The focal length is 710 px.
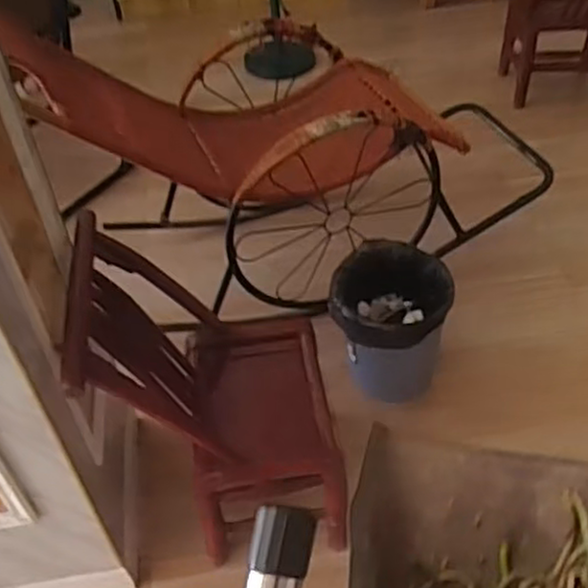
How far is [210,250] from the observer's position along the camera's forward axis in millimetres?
2132

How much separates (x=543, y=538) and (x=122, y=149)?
3.669ft

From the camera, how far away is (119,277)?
127.7 cm

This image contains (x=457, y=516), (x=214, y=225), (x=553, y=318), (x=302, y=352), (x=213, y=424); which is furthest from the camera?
(x=214, y=225)

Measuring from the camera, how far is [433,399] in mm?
1681

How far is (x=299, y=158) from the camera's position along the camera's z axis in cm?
154.3

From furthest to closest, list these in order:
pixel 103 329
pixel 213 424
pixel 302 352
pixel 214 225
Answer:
1. pixel 214 225
2. pixel 302 352
3. pixel 213 424
4. pixel 103 329

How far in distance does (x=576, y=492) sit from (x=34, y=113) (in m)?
1.17

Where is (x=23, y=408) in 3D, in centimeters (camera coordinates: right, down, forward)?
(-38.3, 16.2, 101.0)

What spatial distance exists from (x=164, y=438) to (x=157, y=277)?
453 millimetres

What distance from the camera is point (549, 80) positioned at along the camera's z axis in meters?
2.46

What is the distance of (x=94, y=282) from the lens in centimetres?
119.7

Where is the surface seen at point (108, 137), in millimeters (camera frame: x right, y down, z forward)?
(-381, -322, 1491)

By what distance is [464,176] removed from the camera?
2.35 metres

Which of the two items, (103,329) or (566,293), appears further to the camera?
(566,293)

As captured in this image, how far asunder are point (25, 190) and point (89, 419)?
0.44 m

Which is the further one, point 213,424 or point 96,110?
point 96,110

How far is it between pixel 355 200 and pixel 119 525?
898 mm

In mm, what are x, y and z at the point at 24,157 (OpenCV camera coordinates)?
(-411, -208, 1108)

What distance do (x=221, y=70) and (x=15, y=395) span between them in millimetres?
1170

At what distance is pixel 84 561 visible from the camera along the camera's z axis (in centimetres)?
126.1

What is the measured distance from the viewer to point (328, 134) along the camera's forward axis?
1.49 meters

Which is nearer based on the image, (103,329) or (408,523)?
(408,523)
